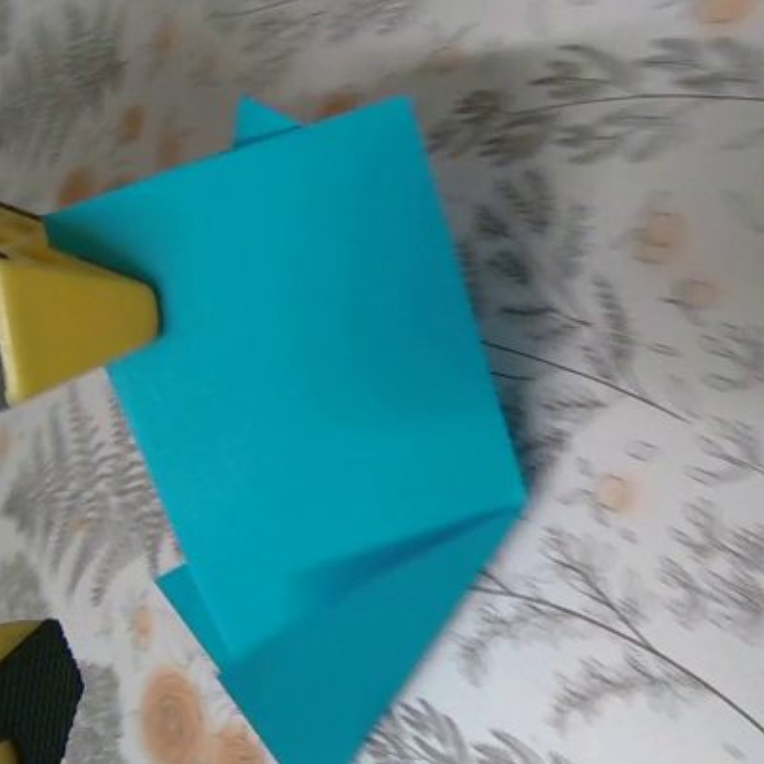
**Question:** The paper at (313, 425) less wide than 7 centimetres? (yes/no)
**Answer:** No

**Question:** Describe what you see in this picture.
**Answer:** A folded turquoise sheet that looks like paper lies on a white surface printed with grey leaves and orange flowers, with yellow and black gripper fingers at the left edge.

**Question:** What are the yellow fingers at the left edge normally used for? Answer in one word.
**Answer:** Gripping

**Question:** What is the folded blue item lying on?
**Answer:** It is lying on a pale surface with a leafy, floral pattern.

**Question:** Looking at this picture, how long is the paper at (313, 425)?
**Answer:** 15.6 centimetres

